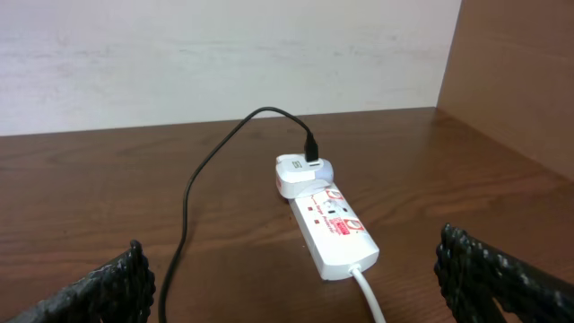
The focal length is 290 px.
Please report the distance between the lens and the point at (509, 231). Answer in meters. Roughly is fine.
0.35 meters, roughly.
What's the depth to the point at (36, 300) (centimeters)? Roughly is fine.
Maybe 26 centimeters.
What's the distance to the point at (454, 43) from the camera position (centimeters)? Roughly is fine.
64 centimeters.
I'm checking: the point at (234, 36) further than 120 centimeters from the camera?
no
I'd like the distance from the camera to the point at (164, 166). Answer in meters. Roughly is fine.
The point at (164, 166) sits about 0.45 meters away.
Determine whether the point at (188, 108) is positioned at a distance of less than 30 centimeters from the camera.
no
